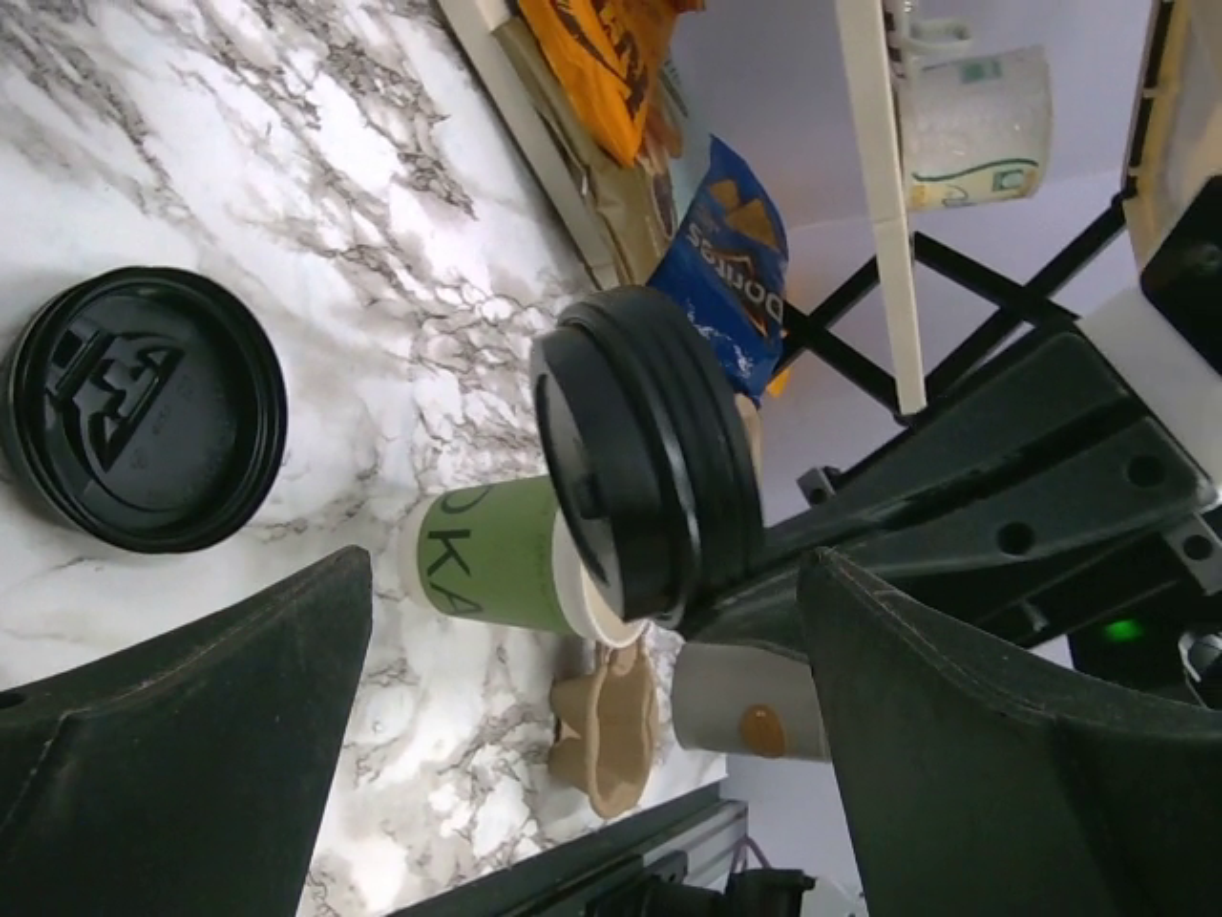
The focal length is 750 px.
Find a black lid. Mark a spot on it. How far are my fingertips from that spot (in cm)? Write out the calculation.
Where the fingertips would meet: pixel (583, 562), depth: about 14.9 cm
Black lid: pixel (146, 402), depth: about 24.2 cm
Ahead = object depth - fingertip depth = 24.2 - 14.9 = 9.3 cm
Right of the fingertips: about -14.7 cm
Down from the fingertips: about -4.0 cm
Total distance = sqrt(ahead^2 + right^2 + down^2) = sqrt(9.3^2 + (-14.7)^2 + (-4.0)^2) = 17.8 cm
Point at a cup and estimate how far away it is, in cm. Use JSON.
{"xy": [485, 553], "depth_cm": 34.4}
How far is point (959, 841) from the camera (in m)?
0.080
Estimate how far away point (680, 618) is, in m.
0.174
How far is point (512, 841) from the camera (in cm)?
45.2
